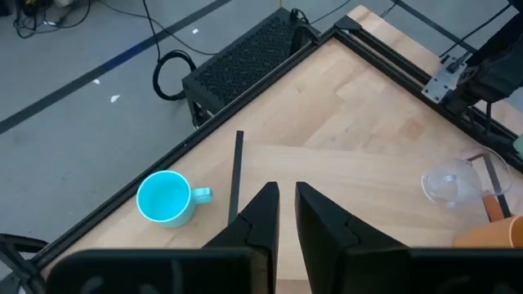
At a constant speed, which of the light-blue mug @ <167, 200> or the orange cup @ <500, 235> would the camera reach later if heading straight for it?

the light-blue mug

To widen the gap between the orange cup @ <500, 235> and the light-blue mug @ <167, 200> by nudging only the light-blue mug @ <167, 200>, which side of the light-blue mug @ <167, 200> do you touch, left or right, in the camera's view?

right

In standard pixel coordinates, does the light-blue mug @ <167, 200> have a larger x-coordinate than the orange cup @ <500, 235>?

no

